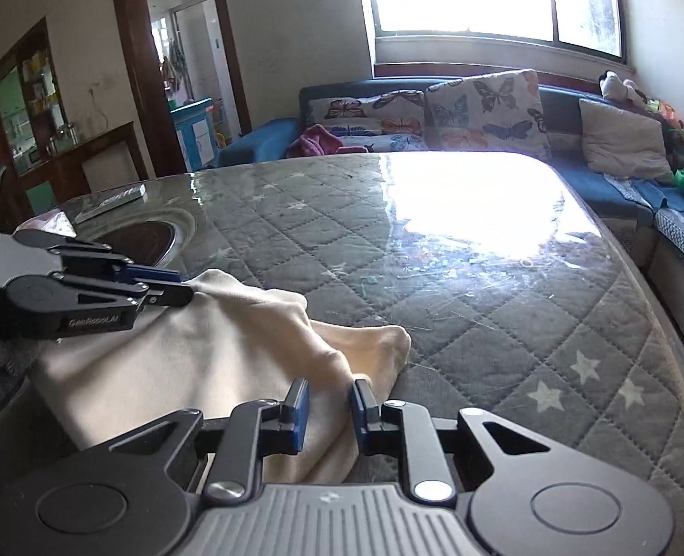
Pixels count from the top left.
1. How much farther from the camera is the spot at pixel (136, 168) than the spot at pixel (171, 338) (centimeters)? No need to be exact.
Approximately 210 cm
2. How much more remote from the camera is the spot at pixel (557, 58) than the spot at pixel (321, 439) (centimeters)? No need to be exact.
Approximately 177 cm
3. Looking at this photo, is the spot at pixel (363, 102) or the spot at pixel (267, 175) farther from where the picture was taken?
The spot at pixel (363, 102)
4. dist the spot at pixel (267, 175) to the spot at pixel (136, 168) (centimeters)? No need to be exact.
Approximately 240 cm
